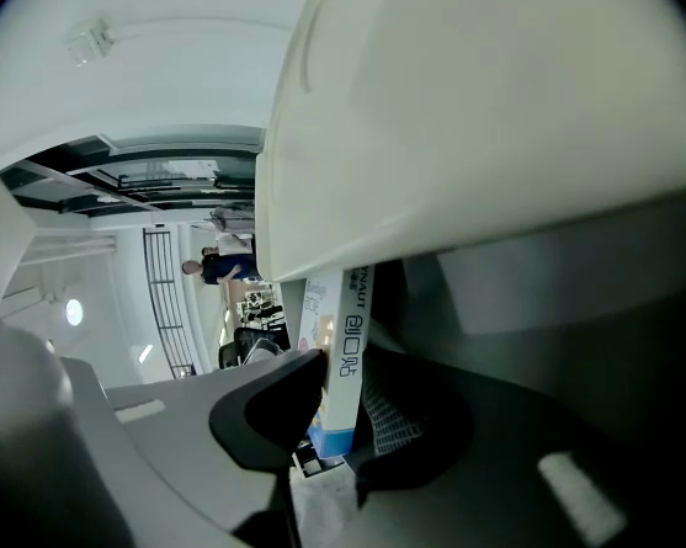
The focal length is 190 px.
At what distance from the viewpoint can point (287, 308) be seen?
0.16m

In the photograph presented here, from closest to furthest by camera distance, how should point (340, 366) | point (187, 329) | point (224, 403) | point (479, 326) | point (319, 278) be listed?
point (224, 403), point (479, 326), point (340, 366), point (319, 278), point (187, 329)

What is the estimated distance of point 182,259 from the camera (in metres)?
3.74

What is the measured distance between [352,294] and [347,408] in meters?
0.07

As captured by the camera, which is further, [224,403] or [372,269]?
[372,269]

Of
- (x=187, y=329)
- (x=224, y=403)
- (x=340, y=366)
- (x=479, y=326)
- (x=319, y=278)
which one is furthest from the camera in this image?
(x=187, y=329)

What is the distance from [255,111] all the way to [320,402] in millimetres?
693

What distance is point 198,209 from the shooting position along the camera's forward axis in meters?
2.97

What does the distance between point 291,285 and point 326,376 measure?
0.280 ft

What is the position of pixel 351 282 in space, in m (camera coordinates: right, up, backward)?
(0.005, -0.005, -0.105)

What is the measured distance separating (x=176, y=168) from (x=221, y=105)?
5.305ft

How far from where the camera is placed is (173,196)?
2.05 meters

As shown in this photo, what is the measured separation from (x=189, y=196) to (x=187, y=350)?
13.143ft

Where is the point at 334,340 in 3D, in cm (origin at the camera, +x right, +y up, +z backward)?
(-0.5, -3.8, -10.3)

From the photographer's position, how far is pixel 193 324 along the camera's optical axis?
3969mm

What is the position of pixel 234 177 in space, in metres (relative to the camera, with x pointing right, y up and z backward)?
(-1.259, 1.096, -1.801)

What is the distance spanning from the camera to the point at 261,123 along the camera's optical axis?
18.49 inches

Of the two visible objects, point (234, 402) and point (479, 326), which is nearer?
point (234, 402)

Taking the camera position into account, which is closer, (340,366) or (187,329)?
(340,366)

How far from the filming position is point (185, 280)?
12.592ft

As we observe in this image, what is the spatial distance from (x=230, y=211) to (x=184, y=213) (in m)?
1.23

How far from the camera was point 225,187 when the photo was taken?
6.030 ft

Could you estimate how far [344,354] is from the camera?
0.338 ft
